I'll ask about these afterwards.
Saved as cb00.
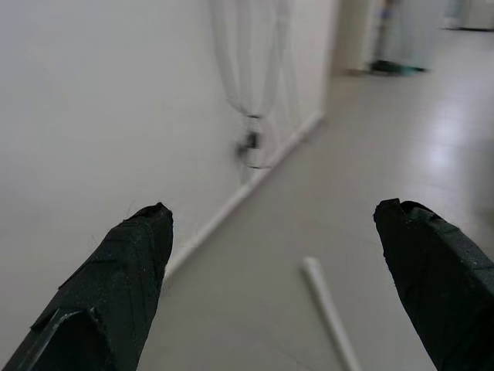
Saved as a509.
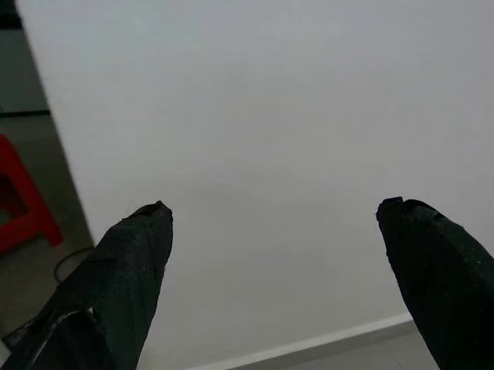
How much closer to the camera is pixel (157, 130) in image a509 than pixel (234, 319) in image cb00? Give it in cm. 43.9cm
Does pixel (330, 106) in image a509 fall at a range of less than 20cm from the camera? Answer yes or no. no
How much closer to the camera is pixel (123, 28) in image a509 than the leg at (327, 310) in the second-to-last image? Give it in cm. 53.0cm
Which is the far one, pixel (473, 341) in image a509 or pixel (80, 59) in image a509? pixel (80, 59) in image a509
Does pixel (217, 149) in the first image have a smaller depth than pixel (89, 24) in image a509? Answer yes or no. no
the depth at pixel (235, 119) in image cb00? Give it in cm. 101.2cm
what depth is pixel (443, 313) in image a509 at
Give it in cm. 7.6cm
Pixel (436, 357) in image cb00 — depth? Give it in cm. 7.7cm
